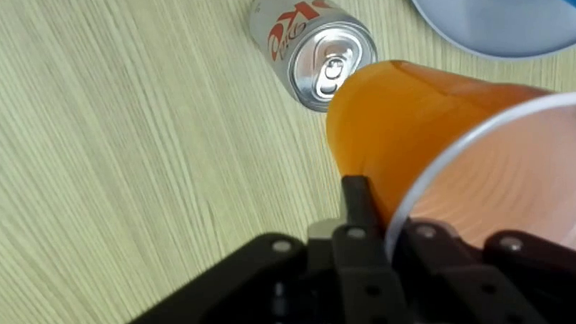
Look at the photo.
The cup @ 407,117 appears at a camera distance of 0.16 m.
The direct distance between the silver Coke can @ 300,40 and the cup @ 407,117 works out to 0.14 m.
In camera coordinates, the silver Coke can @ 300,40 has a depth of 0.28 m.
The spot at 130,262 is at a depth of 0.46 m.
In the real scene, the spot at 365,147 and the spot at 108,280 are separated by 0.37 m, point to point.
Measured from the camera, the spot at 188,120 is 0.40 m away.
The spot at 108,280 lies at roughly 0.47 m from the camera.
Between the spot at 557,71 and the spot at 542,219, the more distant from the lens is the spot at 557,71.
